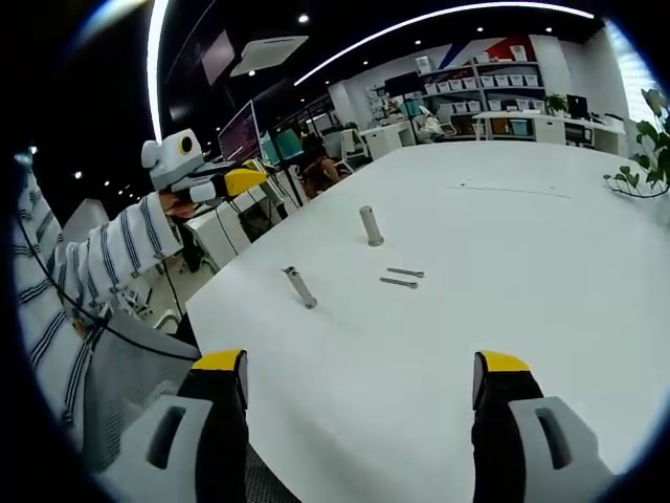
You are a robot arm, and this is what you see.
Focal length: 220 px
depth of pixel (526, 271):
20.2 centimeters
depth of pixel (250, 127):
60.0 centimeters
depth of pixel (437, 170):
58.2 centimeters
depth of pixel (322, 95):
492.2 centimeters
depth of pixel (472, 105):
341.7 centimeters
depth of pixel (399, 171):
68.6 centimeters
